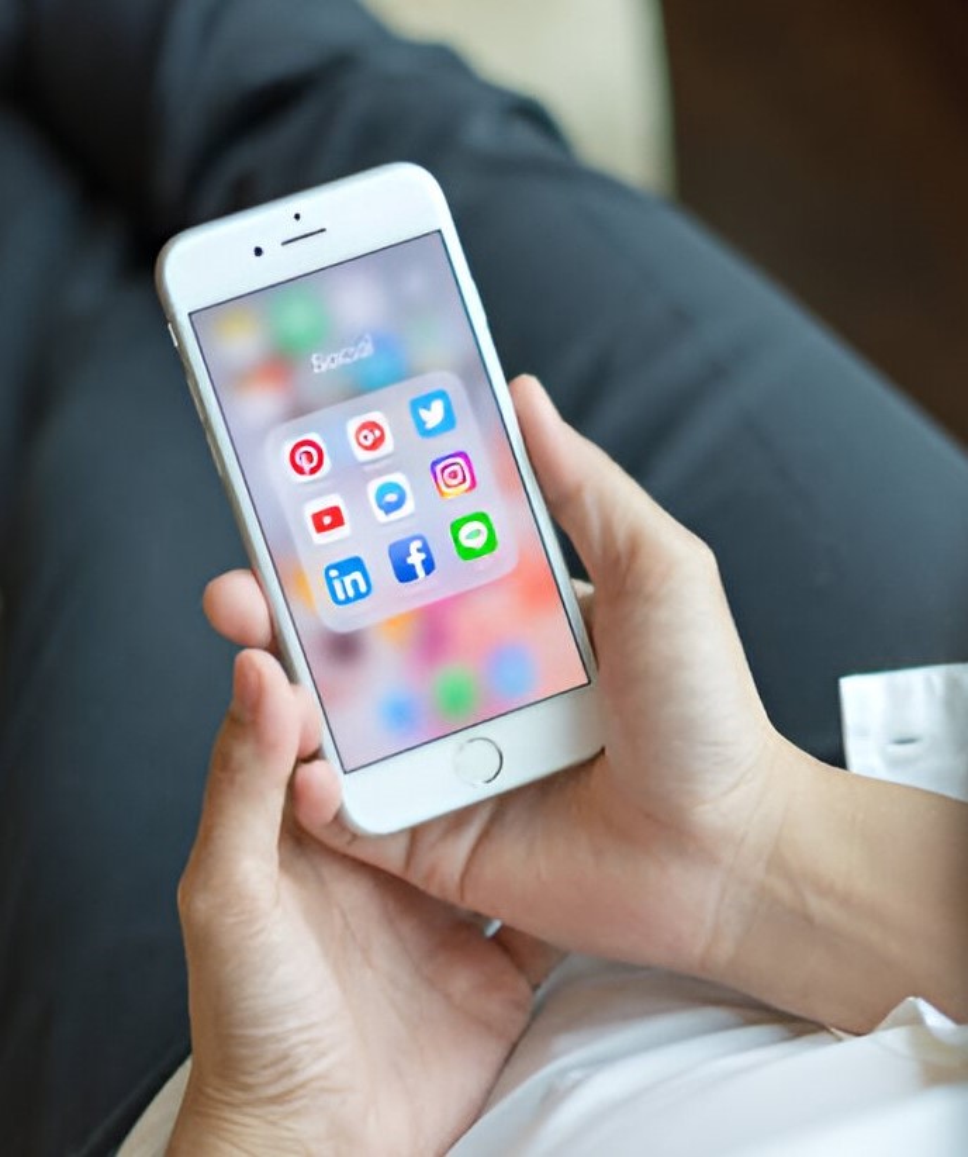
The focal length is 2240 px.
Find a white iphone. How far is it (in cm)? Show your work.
Location: (383, 491)
Edges: (287, 199), (484, 795)
Span in pixels = √((484 - 287)² + (795 - 199)²) = 628 px
Physical span ≈ 13.5 cm
Depth = focal length × physical span / span in pixels = 2240 × 13.5 / 628 = 48.2 cm
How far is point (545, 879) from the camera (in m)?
0.483
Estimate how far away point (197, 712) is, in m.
0.581
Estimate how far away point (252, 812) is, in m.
0.446
